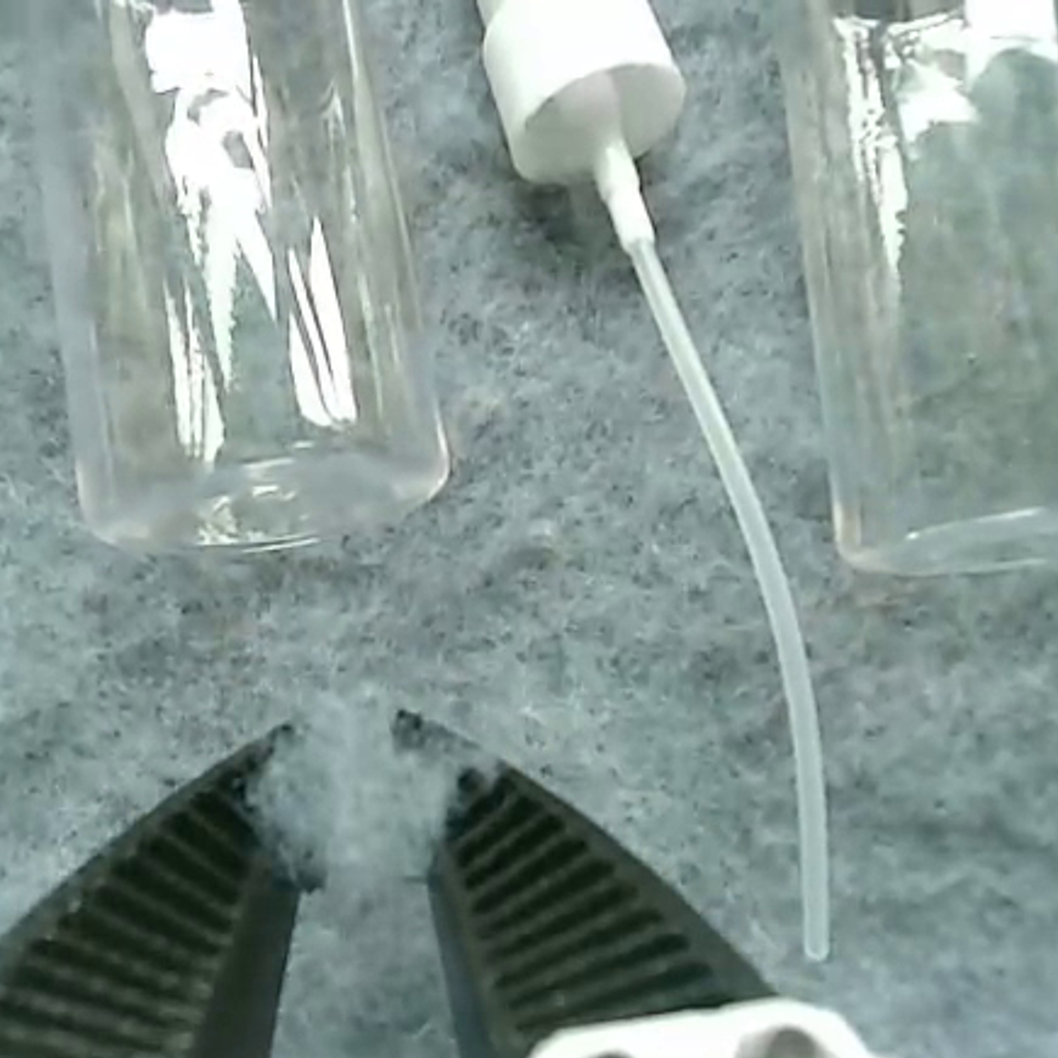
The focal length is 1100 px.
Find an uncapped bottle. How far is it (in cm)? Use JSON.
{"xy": [232, 266], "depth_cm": 12.3}
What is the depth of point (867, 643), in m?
0.141
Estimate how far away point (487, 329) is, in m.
0.149
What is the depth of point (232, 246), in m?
0.123
